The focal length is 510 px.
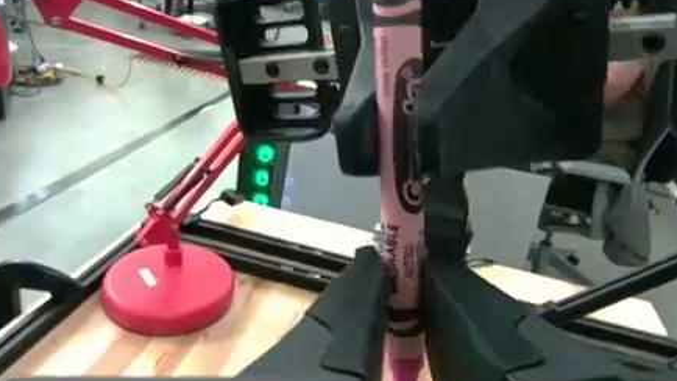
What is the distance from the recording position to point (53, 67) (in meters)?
4.068

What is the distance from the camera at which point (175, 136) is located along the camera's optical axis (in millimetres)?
3439

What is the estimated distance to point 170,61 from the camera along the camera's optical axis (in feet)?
1.629

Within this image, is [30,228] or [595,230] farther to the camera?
[30,228]

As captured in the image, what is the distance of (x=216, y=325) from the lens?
1.914 ft

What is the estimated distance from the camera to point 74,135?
321.4cm

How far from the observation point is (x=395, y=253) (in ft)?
0.333

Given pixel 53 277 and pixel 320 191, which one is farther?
pixel 320 191

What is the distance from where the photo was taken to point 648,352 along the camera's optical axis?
2.064 ft

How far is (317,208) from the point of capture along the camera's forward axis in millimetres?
1710

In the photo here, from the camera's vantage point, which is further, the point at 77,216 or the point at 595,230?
the point at 77,216

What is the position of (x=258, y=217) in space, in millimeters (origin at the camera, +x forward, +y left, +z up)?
(795, 124, -43)

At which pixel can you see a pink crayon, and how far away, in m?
(396, 122), 0.097 m

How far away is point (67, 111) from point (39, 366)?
350.6 centimetres

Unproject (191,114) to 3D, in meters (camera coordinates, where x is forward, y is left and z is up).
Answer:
(3.878, 1.115, 0.574)

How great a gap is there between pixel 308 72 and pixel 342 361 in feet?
0.454

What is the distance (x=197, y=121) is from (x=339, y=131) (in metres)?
3.860

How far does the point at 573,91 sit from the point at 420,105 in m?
0.062
